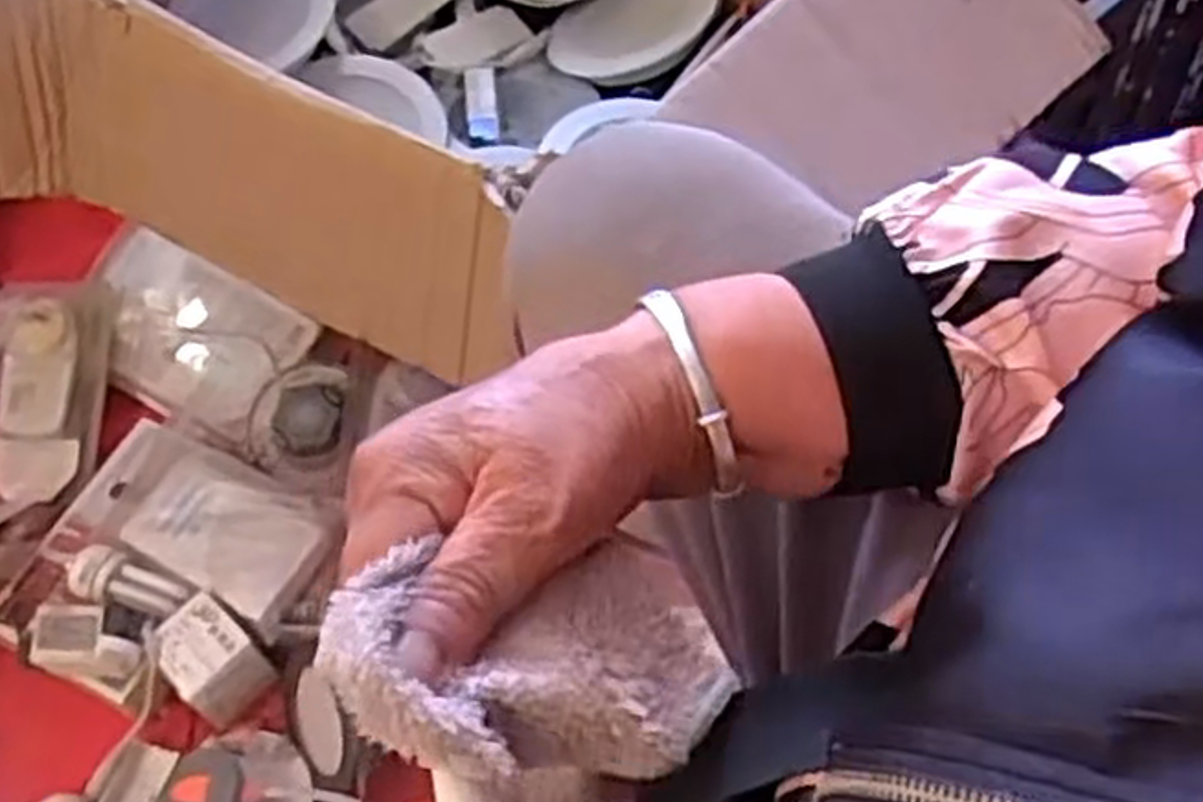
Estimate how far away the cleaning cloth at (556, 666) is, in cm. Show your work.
Edges: (313, 663), (725, 658)
True size ≈ 10.2 cm
Size in pixels = √((725 − 313)² + (663 − 658)²) = 412 px
Focal length ≈ 1280 px
Depth = focal length × true size ÷ size in pixels = 1280 × 10.2 ÷ 412 = 31.7 cm
